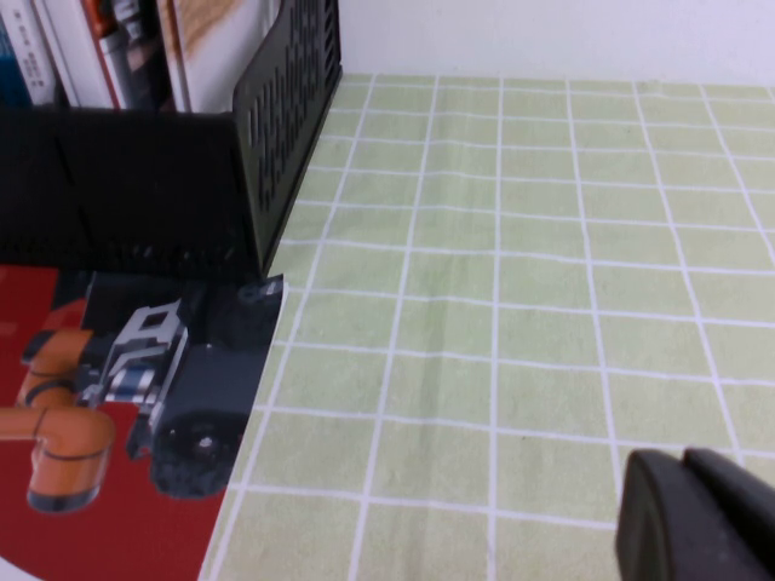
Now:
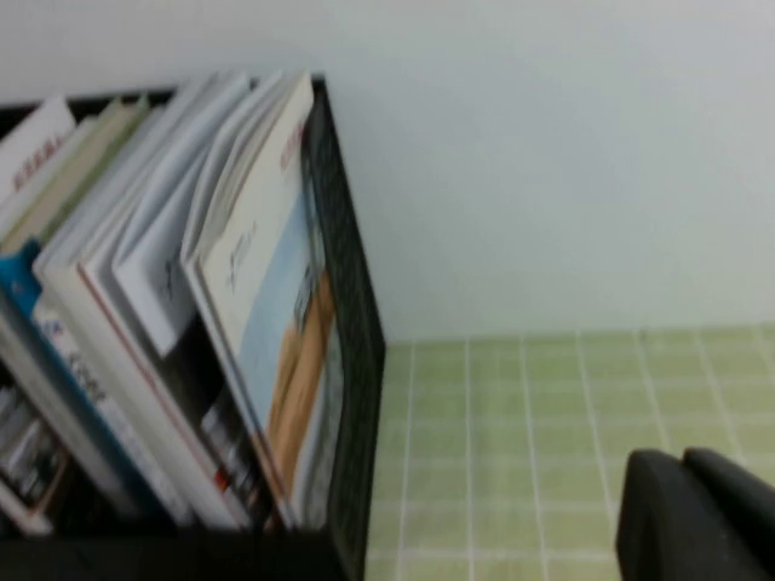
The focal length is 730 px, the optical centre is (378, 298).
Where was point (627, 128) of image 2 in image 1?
out of view
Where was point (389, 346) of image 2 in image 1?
[345, 73]
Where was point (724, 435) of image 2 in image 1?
[728, 171]
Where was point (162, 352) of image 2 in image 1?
out of view
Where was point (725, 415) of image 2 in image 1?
[731, 156]
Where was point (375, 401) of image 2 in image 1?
[319, 108]
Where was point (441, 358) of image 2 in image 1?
[404, 90]
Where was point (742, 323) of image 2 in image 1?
[758, 85]
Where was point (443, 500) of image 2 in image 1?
[385, 202]
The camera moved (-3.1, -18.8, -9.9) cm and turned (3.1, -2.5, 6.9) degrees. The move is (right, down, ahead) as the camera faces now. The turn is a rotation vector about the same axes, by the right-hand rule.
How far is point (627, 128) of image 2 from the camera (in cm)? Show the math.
Match in image 1: out of view, so can't triangulate
Depth by eye: about 53.1 cm
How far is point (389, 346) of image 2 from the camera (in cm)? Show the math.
Match in image 1: (345, 73)
Lens distortion: small
Without the rotation = (345, 73) rotated by (-3.1, 2.5, -6.9) degrees = (353, 119)
Shift in y = 119 - 346 = -227 px
Pixels from centre = 119 - 298 = -179 px
Depth = (focal length * move down - pixels from centre * move ahead) / shift = (730 * (-18.8) - (-179) * (-9.9)) / (-227) = (-13724 - 1772.1) / (-227) = -15496.1 / (-227) = 68.3 cm
